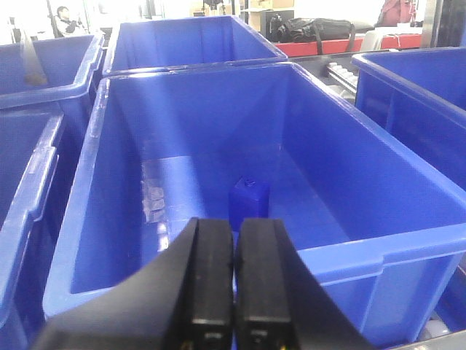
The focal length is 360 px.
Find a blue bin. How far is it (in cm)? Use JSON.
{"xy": [161, 45], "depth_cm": 105.8}
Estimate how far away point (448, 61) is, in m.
0.72
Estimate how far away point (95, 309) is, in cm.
6.7
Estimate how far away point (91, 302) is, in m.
0.07
